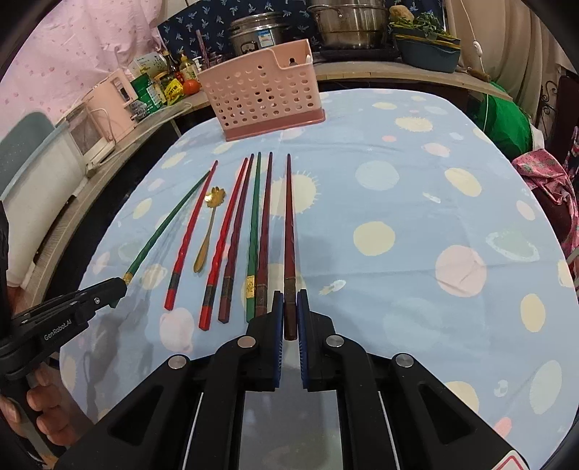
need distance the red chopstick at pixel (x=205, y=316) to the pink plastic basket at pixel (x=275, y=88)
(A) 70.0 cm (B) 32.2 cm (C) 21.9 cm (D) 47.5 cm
(B) 32.2 cm
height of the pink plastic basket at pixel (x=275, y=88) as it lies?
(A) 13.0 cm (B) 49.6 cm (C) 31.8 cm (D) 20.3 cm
(A) 13.0 cm
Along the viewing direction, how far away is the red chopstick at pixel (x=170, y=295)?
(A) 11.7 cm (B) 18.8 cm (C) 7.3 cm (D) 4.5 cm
(B) 18.8 cm
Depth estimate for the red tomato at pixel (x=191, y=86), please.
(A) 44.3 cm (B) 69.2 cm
(B) 69.2 cm
